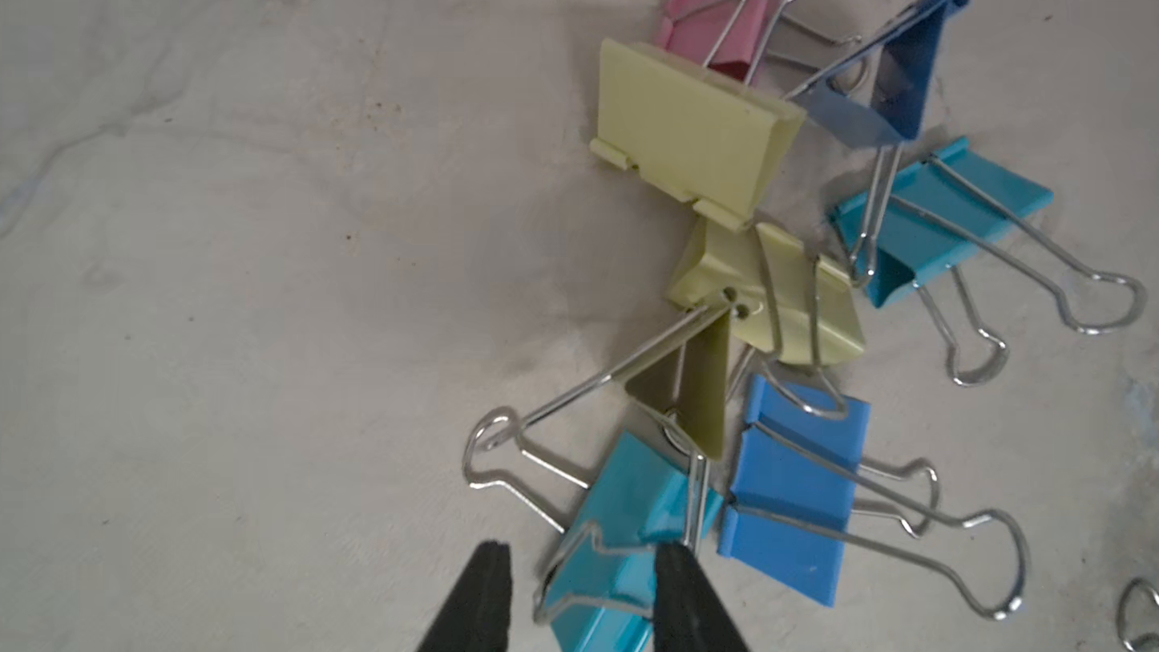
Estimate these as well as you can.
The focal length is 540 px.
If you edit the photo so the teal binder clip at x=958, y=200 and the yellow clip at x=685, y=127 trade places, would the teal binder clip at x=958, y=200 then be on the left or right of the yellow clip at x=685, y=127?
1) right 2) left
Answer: 2
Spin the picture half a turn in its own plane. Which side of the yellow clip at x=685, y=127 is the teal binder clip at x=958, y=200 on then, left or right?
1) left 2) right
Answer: 1
